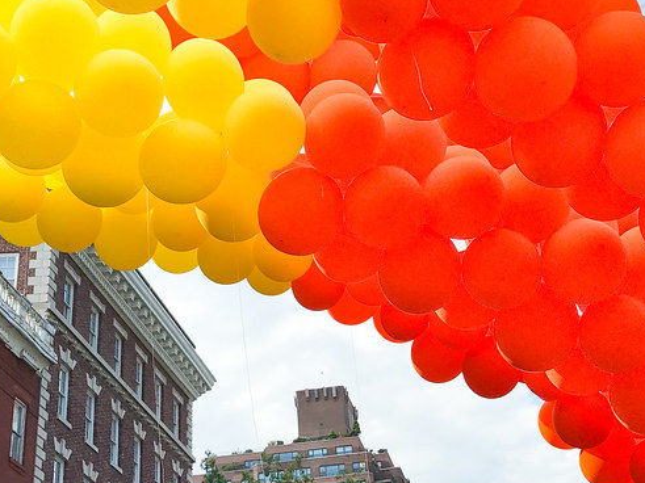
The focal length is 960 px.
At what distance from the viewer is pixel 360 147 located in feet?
11.7

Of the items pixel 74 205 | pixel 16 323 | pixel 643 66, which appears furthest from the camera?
pixel 16 323

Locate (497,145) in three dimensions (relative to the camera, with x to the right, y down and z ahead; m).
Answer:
(0.74, -0.41, 3.99)

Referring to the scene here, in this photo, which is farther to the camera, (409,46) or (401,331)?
(401,331)

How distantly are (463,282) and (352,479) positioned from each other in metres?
20.1

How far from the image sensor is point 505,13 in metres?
3.31

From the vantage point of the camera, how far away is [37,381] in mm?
23878

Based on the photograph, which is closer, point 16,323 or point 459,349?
point 459,349

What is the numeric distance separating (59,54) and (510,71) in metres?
1.62

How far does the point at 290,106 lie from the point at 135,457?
27.4m

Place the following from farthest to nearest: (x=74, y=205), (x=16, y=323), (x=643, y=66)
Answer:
(x=16, y=323) > (x=74, y=205) > (x=643, y=66)

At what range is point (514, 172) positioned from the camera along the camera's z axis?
3.95m

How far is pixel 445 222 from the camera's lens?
3672mm

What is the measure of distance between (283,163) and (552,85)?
103 cm

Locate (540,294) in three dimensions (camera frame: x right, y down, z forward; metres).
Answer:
(0.90, 0.22, 3.90)

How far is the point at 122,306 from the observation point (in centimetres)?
3004

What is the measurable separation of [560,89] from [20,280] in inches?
942

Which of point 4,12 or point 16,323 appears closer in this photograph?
point 4,12

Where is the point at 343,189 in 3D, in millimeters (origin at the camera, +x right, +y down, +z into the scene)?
(87, -213, 3897)

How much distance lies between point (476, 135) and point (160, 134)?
3.90ft

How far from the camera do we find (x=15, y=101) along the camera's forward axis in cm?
351

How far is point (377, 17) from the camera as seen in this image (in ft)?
10.9

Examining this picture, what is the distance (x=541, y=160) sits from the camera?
3.47 meters
